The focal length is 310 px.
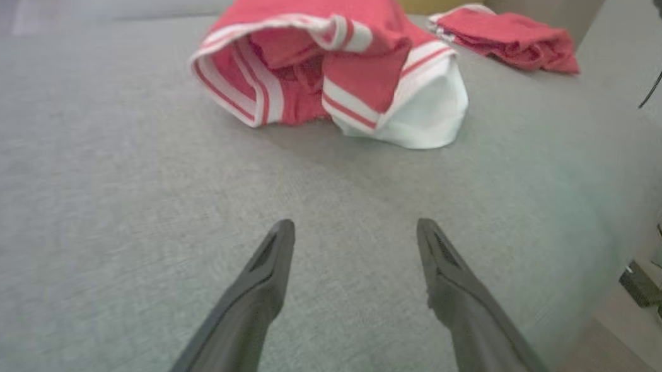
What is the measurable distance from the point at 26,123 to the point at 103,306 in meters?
0.133

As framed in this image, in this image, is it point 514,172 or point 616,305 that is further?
point 616,305

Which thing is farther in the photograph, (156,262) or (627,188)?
(627,188)

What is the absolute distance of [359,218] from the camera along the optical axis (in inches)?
6.64

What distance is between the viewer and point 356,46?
141mm

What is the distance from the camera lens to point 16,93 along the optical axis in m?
0.203

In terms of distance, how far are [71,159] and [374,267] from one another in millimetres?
166

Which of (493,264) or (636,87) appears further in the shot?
(636,87)

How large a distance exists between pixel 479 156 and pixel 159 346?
22.7 cm

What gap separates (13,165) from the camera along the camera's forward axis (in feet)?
0.521

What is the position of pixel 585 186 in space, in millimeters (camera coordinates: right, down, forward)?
(204, 0, 230)

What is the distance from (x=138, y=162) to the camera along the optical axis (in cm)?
17.1

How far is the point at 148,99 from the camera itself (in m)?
0.211

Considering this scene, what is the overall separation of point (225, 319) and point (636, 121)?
0.508 metres

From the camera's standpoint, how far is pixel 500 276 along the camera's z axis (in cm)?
16.0

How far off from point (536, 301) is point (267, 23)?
0.656 feet

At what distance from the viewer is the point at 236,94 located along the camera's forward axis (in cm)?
19.4

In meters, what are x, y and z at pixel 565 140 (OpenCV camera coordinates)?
(0.221, -0.044, 0.273)

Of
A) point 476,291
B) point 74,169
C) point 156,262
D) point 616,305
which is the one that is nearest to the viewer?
point 476,291

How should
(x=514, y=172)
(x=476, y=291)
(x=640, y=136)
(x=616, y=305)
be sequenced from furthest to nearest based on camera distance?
1. (x=616, y=305)
2. (x=640, y=136)
3. (x=514, y=172)
4. (x=476, y=291)

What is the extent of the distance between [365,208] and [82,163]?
15.0cm

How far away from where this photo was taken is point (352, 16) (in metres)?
0.155

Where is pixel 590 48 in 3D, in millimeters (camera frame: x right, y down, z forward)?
(674, -362, 751)
